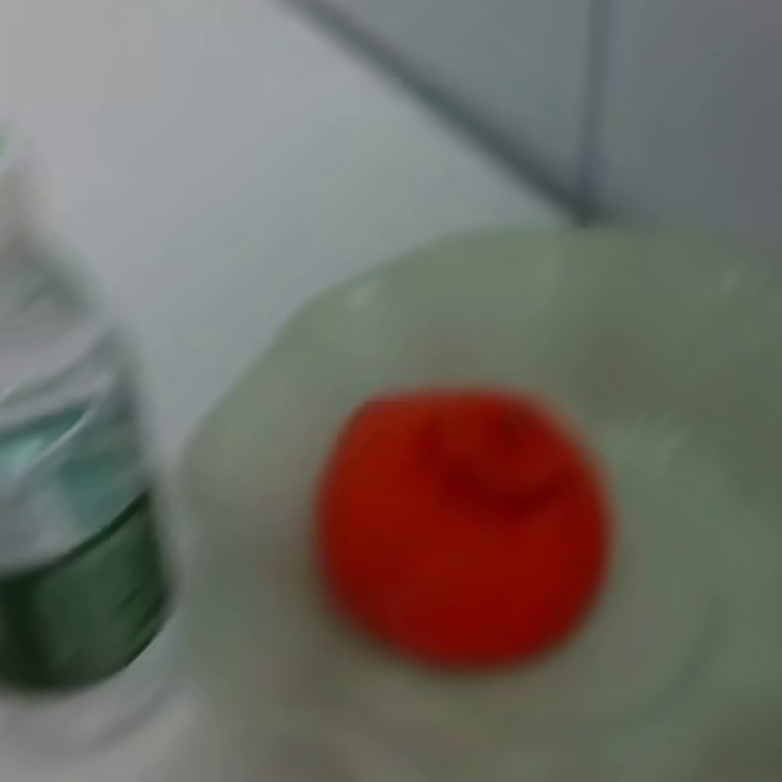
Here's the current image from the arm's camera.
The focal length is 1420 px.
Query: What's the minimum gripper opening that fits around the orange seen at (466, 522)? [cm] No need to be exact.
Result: 8 centimeters wide.
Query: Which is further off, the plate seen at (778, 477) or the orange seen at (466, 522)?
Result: Farther: the plate
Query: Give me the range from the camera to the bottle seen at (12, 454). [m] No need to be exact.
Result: Its depth is about 0.32 meters.
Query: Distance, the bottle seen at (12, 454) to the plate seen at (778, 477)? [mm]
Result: I'd say 232 millimeters.
